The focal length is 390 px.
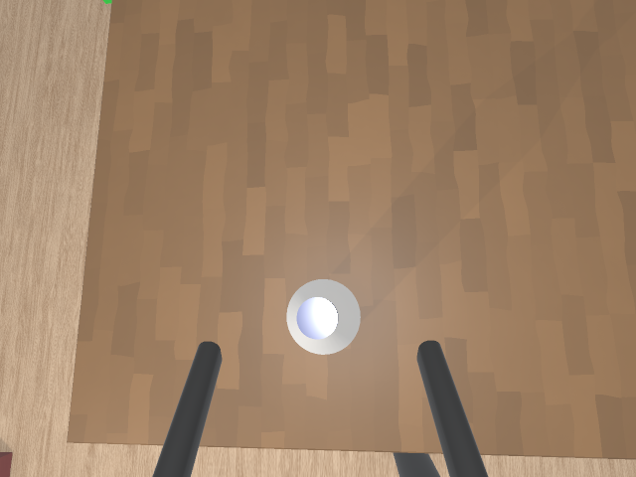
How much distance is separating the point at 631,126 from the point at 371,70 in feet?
1.100

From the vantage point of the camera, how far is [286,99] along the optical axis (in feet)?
1.771

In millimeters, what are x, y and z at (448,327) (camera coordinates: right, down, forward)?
(156, 106, 470)

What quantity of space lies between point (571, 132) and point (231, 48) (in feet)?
1.542

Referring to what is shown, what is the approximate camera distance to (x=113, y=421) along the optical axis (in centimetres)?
48.5

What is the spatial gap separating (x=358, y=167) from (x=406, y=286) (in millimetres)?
165

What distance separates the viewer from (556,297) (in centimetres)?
46.6

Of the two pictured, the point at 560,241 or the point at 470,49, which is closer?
the point at 560,241

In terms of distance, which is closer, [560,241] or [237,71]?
[560,241]

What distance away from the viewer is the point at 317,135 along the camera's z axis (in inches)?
20.74

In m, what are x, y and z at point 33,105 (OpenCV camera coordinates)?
(-1.046, -0.488, 1.447)

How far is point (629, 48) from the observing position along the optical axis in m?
0.511

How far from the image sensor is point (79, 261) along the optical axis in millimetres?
1326

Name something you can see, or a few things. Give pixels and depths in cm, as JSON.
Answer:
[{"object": "bottle", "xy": [323, 316], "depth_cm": 28.5}]

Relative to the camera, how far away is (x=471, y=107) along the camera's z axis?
515 mm

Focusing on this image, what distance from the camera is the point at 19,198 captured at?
138.7 cm

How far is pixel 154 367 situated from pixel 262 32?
477 millimetres

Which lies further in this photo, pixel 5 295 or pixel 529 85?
pixel 5 295
